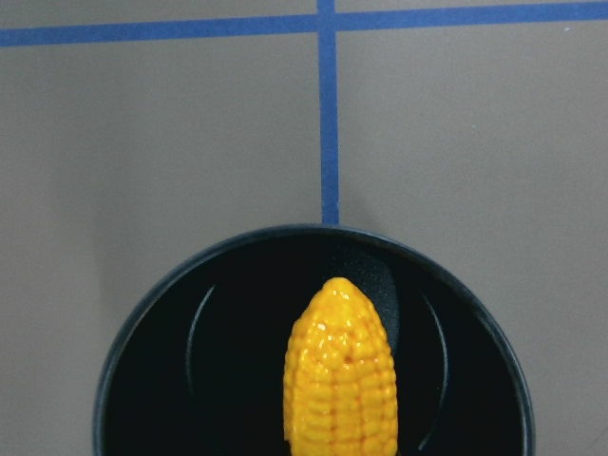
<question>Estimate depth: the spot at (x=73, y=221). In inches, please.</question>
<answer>10.1 in.</answer>
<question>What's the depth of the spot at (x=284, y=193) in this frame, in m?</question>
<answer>0.252 m.</answer>
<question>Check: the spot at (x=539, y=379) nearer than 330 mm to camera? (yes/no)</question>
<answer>Yes.</answer>
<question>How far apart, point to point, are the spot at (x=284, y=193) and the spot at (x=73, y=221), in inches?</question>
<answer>4.9 in.</answer>
